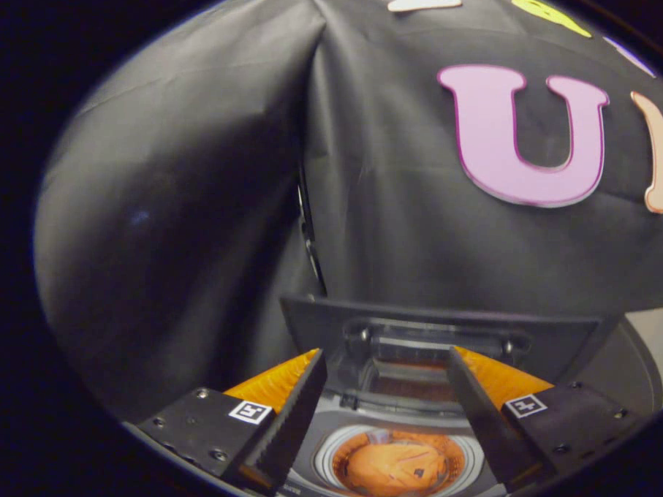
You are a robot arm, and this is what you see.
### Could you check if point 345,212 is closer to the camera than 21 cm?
no

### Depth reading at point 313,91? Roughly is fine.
31 cm

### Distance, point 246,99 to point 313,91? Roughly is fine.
13 cm

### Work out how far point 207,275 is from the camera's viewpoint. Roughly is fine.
31 cm

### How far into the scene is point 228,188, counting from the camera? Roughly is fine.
30 cm

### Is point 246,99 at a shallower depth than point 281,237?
yes

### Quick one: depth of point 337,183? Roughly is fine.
41 cm

